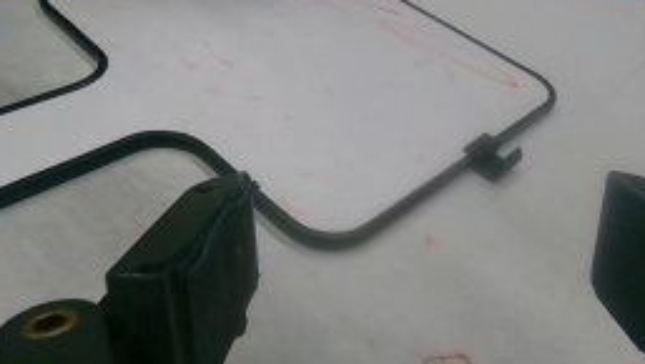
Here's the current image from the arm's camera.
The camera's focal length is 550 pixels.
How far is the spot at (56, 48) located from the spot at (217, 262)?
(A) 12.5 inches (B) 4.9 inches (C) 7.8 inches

C

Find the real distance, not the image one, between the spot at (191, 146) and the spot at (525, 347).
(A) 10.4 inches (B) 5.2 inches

B

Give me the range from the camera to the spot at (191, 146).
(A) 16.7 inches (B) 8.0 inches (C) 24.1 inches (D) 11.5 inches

B

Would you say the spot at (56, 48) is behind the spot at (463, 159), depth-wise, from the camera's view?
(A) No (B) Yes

B

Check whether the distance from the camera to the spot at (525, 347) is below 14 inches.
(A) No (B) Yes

B

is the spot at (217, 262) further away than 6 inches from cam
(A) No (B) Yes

A

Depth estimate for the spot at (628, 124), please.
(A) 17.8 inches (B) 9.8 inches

B

